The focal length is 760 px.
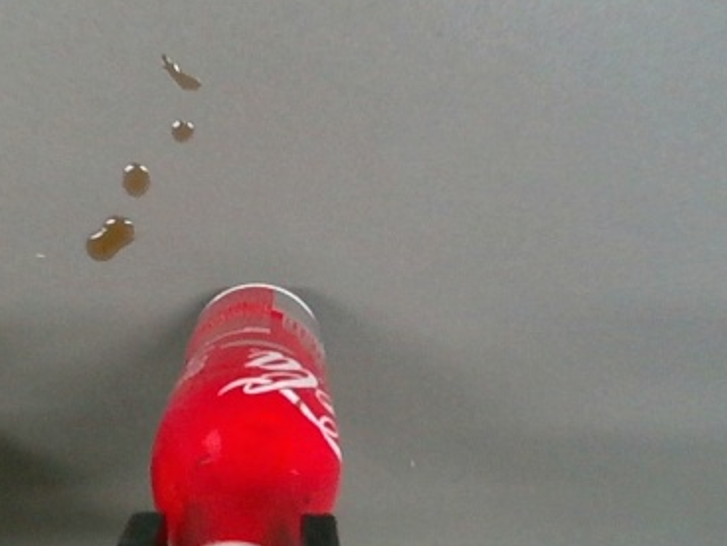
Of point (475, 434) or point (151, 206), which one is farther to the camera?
point (475, 434)

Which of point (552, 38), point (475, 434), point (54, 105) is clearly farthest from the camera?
point (475, 434)

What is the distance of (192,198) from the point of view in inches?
12.27

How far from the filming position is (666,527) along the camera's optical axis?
0.38 meters

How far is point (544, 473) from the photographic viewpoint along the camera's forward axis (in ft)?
1.20

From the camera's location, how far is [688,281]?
0.35 m

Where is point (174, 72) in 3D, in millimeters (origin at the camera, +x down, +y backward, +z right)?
(-80, -299, -75)

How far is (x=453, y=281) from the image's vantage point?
0.34m

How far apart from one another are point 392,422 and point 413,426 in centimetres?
1.0

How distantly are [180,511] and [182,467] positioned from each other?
0.01 metres

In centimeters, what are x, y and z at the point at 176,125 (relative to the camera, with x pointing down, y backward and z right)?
(-6.0, -30.4, -7.6)

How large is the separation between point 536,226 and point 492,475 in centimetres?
11.8

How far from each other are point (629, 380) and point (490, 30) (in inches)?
6.61

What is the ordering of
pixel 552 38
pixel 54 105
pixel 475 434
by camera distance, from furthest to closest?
1. pixel 475 434
2. pixel 552 38
3. pixel 54 105

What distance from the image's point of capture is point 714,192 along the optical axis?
34.3cm

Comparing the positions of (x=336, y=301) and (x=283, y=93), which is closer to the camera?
(x=283, y=93)

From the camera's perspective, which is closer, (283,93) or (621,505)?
(283,93)

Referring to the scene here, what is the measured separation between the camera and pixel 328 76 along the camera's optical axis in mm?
308

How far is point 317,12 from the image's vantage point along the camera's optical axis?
30.1cm

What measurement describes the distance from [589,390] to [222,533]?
247mm

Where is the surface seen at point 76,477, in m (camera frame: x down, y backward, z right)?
(0.094, -0.334, -0.132)

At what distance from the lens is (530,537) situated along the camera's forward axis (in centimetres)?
37.4

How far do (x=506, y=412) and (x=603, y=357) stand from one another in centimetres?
4.9
